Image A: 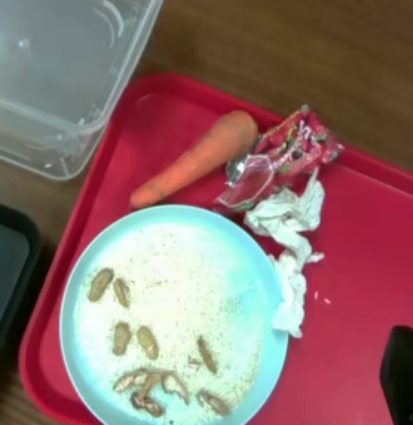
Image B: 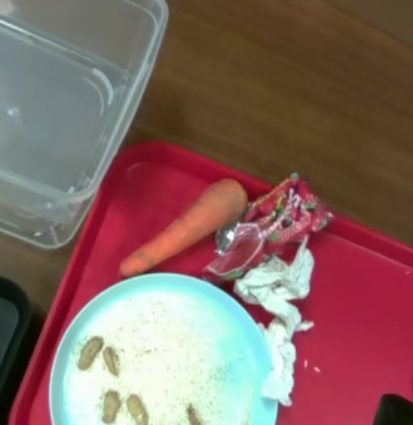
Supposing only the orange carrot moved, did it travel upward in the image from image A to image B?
No

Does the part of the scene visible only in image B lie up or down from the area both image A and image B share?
Up

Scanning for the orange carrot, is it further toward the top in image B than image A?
No

